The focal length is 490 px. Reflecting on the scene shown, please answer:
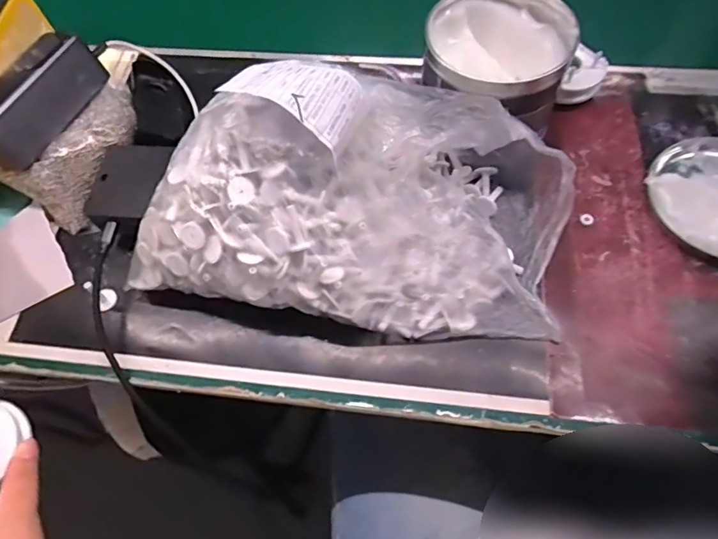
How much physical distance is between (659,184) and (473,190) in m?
0.16

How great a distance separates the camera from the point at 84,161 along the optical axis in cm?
44.4

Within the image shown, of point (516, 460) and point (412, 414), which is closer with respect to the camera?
point (412, 414)

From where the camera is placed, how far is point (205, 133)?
0.37 meters

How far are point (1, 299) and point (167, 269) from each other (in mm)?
175

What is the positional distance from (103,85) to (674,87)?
57.8 cm

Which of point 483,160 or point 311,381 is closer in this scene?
point 311,381

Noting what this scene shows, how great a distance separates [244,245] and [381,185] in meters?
0.12

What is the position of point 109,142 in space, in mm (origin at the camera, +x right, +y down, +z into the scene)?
(-232, -119, 454)

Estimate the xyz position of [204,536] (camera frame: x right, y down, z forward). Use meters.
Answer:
(-0.333, 0.575, 1.051)

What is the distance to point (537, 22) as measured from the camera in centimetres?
45.1

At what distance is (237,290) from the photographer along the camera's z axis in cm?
37.7

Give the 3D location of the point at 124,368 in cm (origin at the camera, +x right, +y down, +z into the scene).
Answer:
(-19.2, 8.1, 39.8)

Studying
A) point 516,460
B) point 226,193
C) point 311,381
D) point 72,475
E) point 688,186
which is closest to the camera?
point 226,193

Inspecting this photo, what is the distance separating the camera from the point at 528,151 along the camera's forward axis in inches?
16.54

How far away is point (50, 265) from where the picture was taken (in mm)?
447

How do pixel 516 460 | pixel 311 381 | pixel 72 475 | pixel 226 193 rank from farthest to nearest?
pixel 72 475
pixel 516 460
pixel 311 381
pixel 226 193

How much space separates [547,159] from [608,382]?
187 mm

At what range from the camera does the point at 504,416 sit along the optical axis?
1.211ft

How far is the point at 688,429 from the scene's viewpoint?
0.35 m

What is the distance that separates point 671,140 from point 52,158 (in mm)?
584

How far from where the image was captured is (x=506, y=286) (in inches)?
15.61

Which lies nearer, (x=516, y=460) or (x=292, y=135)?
(x=292, y=135)
